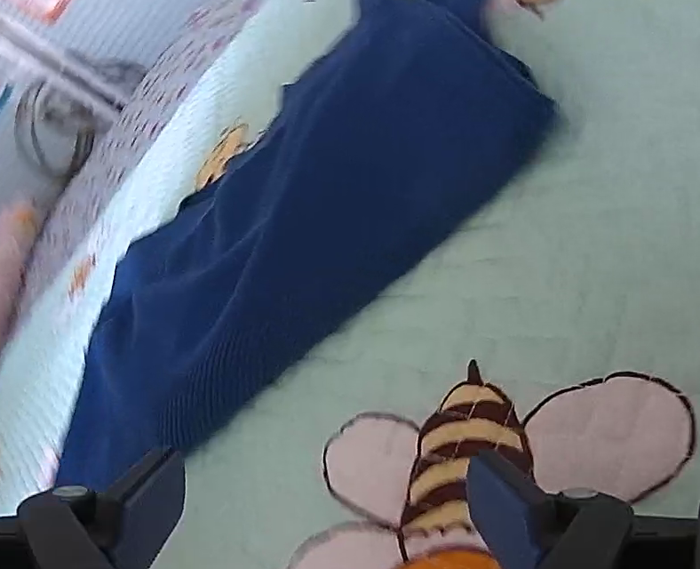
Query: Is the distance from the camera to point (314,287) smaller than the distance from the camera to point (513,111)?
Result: no
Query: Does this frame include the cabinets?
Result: no
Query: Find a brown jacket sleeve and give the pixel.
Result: I can't find the brown jacket sleeve in this picture.
